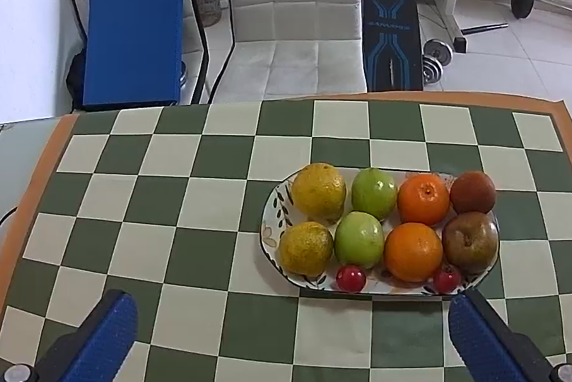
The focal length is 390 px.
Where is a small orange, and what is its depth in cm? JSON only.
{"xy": [412, 253], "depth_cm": 37.3}
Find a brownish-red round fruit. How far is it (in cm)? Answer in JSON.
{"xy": [472, 193], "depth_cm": 39.3}
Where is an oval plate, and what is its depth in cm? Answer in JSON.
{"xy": [279, 216], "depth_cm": 45.1}
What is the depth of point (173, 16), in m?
0.953
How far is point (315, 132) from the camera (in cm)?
54.2
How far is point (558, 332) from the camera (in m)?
0.352
